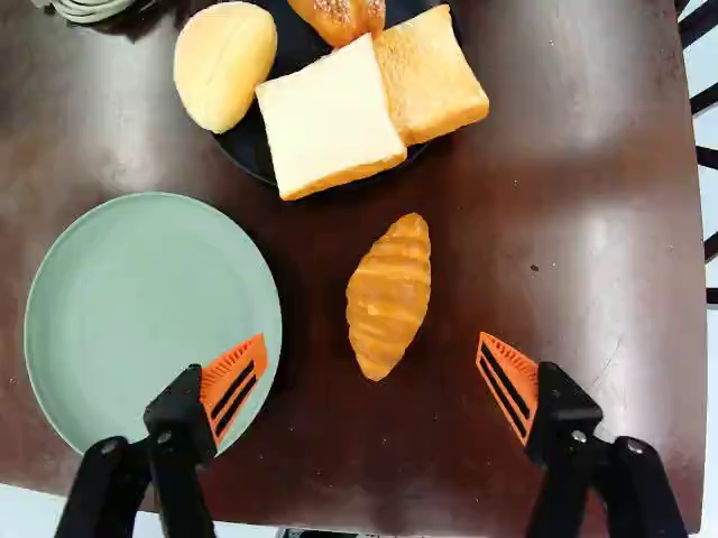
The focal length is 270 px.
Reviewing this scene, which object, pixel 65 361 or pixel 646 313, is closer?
pixel 646 313

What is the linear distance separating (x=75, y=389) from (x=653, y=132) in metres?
0.607

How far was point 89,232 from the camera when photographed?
255 mm

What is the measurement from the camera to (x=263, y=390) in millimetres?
234

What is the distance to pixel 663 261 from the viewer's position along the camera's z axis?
23.6 cm

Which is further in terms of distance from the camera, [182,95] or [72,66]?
[72,66]

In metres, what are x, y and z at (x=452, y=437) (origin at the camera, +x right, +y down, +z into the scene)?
(0.075, 0.141, 0.238)

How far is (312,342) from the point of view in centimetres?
25.1

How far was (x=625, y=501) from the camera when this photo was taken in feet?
0.292

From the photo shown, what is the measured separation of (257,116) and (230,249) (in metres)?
0.133

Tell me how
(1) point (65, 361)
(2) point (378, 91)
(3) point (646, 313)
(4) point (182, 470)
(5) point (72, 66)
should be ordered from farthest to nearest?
(5) point (72, 66) → (1) point (65, 361) → (3) point (646, 313) → (2) point (378, 91) → (4) point (182, 470)

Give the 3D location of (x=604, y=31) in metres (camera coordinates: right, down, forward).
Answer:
(0.233, -0.247, 0.251)

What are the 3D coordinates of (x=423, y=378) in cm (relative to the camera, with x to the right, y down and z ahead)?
(4.9, 8.9, 24.3)

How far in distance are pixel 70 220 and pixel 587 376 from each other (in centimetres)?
52.9

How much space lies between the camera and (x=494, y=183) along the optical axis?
250 millimetres

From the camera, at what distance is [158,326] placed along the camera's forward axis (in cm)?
25.6

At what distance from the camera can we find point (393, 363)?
221 millimetres

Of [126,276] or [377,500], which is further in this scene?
[126,276]

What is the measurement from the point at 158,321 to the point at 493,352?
293 millimetres

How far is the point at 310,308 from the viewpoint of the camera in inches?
9.96

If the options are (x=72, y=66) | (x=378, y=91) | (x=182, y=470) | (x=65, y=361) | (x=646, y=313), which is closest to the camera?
(x=182, y=470)

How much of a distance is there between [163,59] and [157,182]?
136mm

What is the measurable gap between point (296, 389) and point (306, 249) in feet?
0.432
